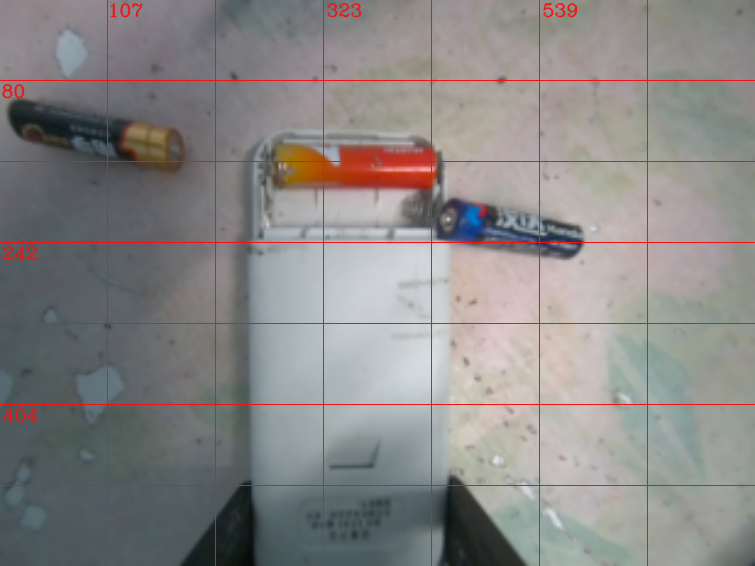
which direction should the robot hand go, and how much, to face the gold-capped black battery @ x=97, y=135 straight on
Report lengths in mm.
left 67 mm, then up 89 mm
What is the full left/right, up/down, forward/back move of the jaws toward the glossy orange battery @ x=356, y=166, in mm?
right 4 mm, then up 81 mm, then forward 37 mm
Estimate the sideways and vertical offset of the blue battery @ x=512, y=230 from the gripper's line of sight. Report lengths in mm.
right 48 mm, then up 66 mm
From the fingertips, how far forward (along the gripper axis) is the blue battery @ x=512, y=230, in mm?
28 mm
